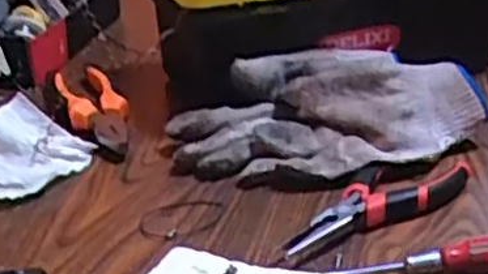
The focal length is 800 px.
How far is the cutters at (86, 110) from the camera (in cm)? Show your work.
Edges: (86, 66), (122, 155)
Real size ≈ 7.4 cm
Size in pixels = sqrt((122 - 86)^2 + (155 - 66)^2) = 96 px
Distance = focal length * real size / size in pixels = 800 * 7.4 / 96 = 61.7 cm
